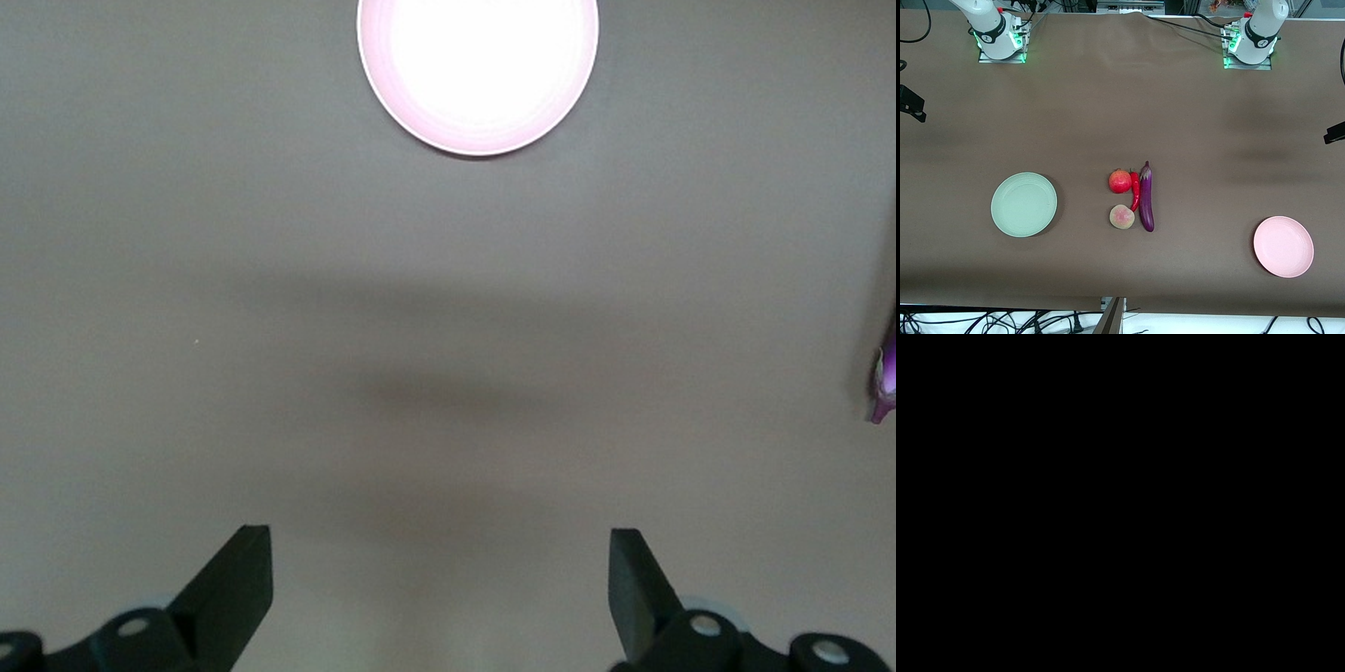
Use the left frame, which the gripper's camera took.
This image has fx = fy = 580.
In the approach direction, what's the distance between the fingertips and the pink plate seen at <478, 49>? 34.9 cm
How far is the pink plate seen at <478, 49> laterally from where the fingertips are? 0.9 cm to the right
